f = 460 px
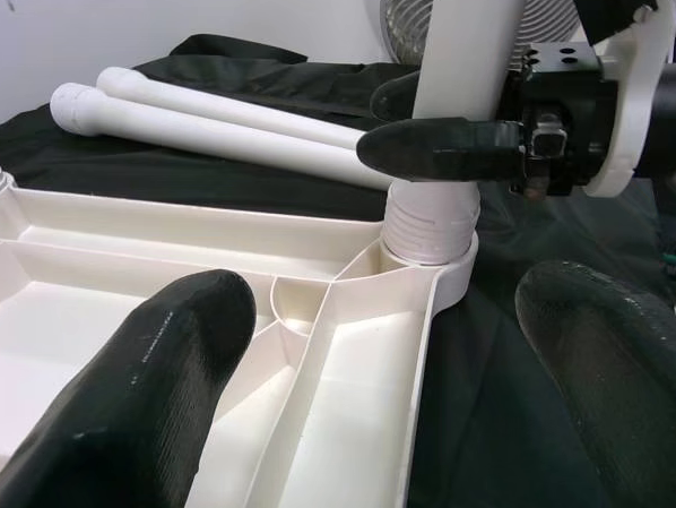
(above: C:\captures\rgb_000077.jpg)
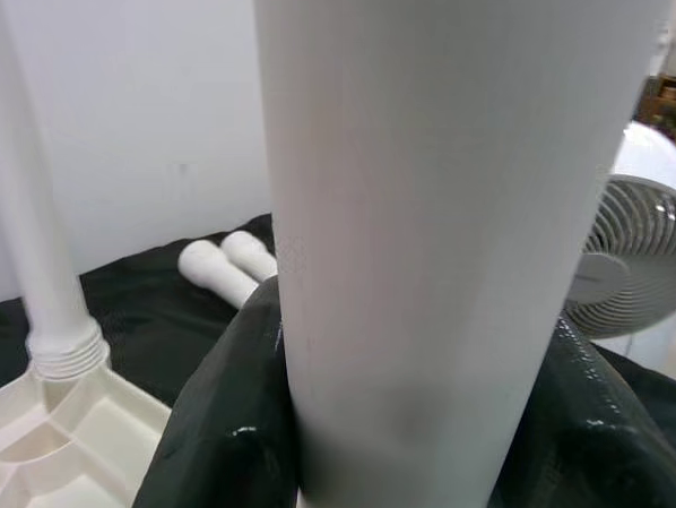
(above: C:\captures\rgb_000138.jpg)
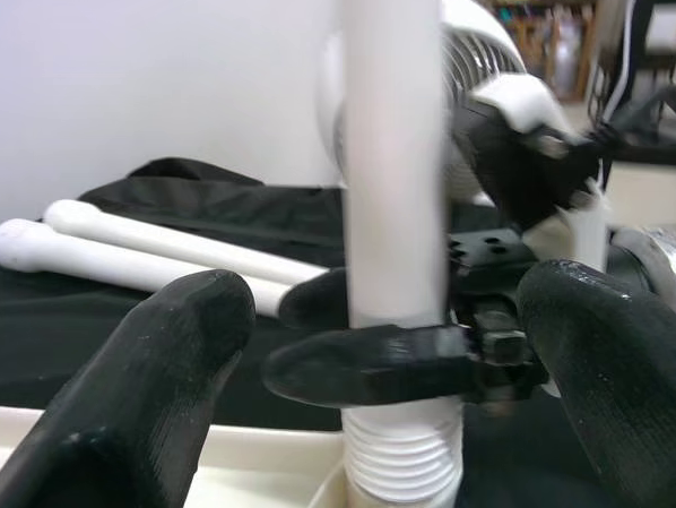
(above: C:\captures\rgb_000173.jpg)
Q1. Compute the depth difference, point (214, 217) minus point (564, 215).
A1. 29.9 centimetres

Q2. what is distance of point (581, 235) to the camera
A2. 16.0 centimetres

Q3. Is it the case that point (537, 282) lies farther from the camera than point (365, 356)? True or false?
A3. false

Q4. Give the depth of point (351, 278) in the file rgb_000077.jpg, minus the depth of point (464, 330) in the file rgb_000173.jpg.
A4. 7.3 centimetres

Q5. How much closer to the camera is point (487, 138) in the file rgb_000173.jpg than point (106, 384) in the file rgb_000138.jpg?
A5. 19.2 centimetres

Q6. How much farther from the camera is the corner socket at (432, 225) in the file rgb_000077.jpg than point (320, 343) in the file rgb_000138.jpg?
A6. 17.2 centimetres

